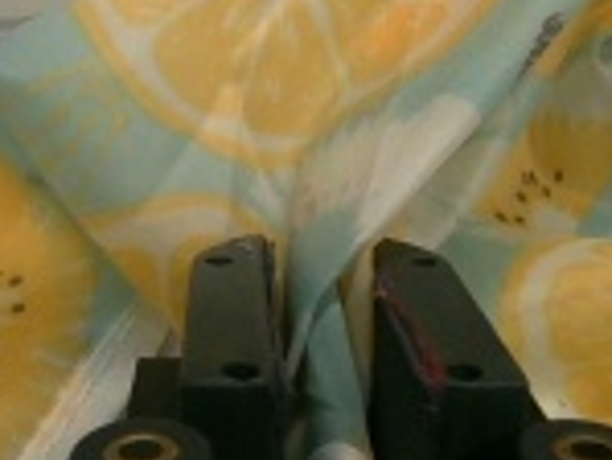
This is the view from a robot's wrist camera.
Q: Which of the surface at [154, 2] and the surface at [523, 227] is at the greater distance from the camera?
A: Looking at the surface at [154, 2] and the surface at [523, 227], the one further back is the surface at [523, 227].
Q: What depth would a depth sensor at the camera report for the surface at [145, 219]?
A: The surface at [145, 219] has a depth from the camera of 9.1 cm.
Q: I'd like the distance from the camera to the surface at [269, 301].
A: The surface at [269, 301] is at a depth of 8.1 cm.
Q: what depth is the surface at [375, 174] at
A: The camera is separated from the surface at [375, 174] by 9.1 cm.
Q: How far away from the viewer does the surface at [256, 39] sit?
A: The surface at [256, 39] lies at roughly 9.5 cm from the camera.
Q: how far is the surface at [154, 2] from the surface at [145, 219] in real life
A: In the real scene, the surface at [145, 219] and the surface at [154, 2] are separated by 2.2 cm, point to point.
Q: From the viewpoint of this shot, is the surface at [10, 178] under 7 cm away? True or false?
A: false
